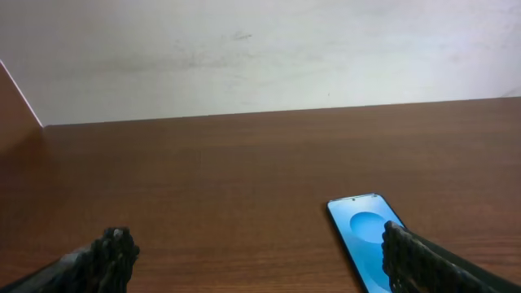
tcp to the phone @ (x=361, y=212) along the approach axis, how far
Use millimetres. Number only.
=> 185
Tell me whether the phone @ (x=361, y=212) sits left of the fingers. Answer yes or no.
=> no
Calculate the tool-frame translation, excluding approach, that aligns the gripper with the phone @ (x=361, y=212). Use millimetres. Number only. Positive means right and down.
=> (123, 143)
